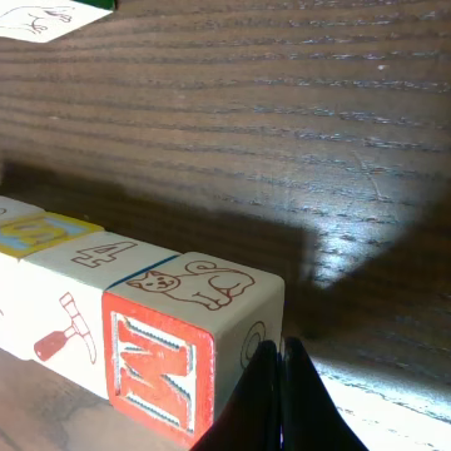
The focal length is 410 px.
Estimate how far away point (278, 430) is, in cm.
6.5
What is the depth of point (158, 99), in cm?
10.5
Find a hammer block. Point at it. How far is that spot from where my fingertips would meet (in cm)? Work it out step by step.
Where the fingertips would meet: at (269, 373), depth ≈ 9.5 cm
Hammer block: at (67, 273), depth ≈ 8.9 cm
Ahead = object depth - fingertip depth = 8.9 - 9.5 = -0.6 cm
Right of the fingertips ≈ -4.5 cm
Down from the fingertips ≈ -2.4 cm
Distance = √(ahead² + right² + down²) = √((-0.6)² + (-4.5)² + (-2.4)²) = 5.1 cm
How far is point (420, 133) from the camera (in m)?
0.078
